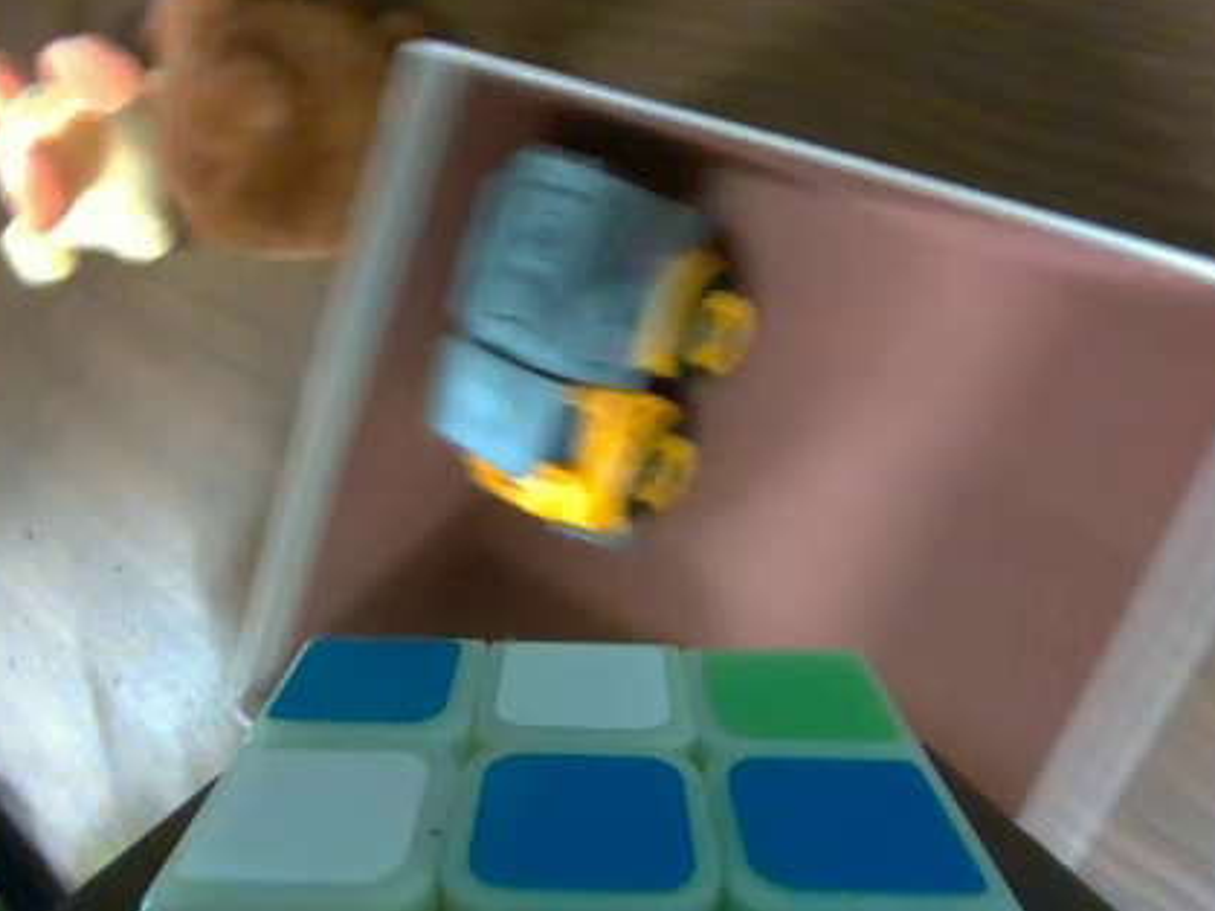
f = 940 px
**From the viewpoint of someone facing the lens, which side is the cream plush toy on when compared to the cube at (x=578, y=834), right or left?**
Right

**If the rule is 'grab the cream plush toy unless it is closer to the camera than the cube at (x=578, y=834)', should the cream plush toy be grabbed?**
Yes

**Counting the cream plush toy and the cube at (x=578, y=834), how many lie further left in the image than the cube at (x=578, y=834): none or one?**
One

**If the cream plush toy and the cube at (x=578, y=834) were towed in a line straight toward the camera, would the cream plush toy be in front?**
No

